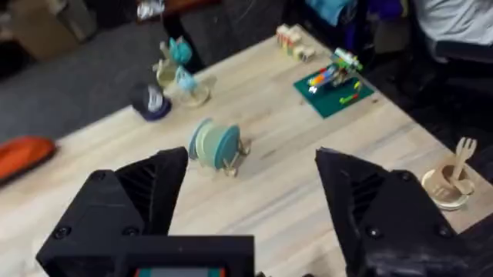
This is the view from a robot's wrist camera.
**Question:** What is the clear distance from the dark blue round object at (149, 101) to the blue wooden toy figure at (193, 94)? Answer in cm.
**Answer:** 3

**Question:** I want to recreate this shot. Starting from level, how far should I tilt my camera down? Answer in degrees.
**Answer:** 52

